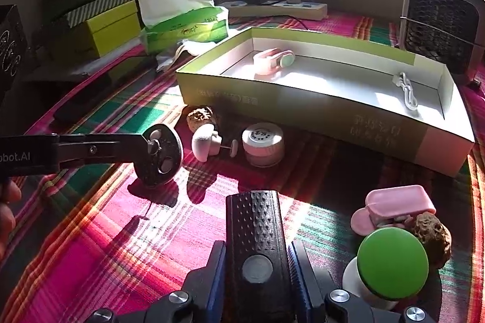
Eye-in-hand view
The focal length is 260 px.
Judged by actual dimensions rather than image size, the smaller of the white round cap @ (262, 138) and the round button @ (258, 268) is the round button.
The direction the small heater must move sideways to be horizontally centred in the image is left.
To reach the white round cap @ (262, 138), the small heater would have to move horizontally in the image, toward the left.
Looking at the image, the power strip is positioned relative to the round button in this vertical direction: up.
In this shot, the vertical image direction of the white round cap @ (262, 138) with respect to the round button is up.
Judged by distance to the camera, the round button versus the power strip is closer.
The horizontal direction the small heater must move in the image to reach the power strip is left.
Toward the small heater @ (444, 25), the round button @ (258, 268) needs a camera-frame move of 22.4 centimetres right, 22.4 centimetres up and 9.2 centimetres forward.
